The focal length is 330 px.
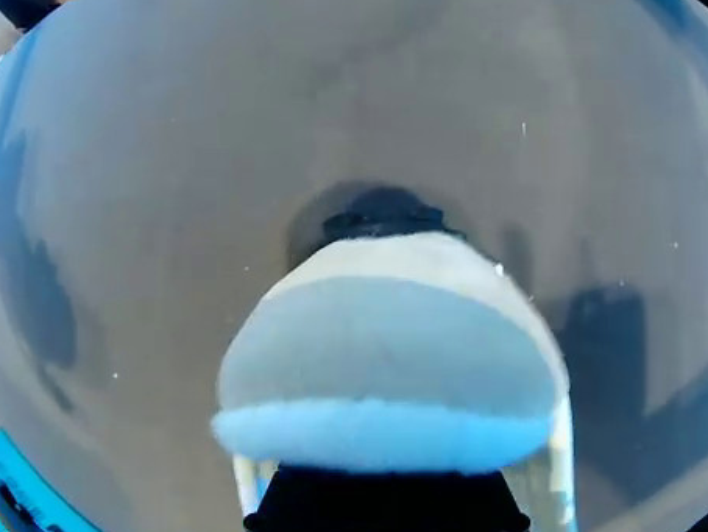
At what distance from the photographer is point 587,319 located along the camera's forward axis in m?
0.131

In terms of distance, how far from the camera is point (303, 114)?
15.2 centimetres

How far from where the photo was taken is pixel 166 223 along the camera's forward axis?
162mm

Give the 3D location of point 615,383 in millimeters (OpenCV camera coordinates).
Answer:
(137, 68, 128)

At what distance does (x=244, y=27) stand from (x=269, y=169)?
0.104 meters

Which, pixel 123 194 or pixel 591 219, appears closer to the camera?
pixel 591 219

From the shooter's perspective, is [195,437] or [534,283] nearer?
[534,283]

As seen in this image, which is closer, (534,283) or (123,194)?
(534,283)

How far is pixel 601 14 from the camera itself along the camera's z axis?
0.411ft

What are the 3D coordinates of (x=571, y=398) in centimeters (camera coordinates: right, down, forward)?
(10.8, 7.1, 13.2)

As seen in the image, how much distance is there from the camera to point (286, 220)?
0.499 feet

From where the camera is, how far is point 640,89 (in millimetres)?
124

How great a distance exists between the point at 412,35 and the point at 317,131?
0.250ft

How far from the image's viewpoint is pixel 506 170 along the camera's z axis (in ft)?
0.452

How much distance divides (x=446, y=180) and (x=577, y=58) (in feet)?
0.389

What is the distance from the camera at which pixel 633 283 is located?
0.127 metres

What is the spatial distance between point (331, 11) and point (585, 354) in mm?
235

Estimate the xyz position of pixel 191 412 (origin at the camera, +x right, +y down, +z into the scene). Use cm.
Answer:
(-9.5, 8.5, 16.0)

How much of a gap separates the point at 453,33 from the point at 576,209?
0.378ft

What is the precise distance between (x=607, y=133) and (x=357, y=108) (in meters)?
0.137

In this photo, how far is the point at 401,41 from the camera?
14.5 centimetres
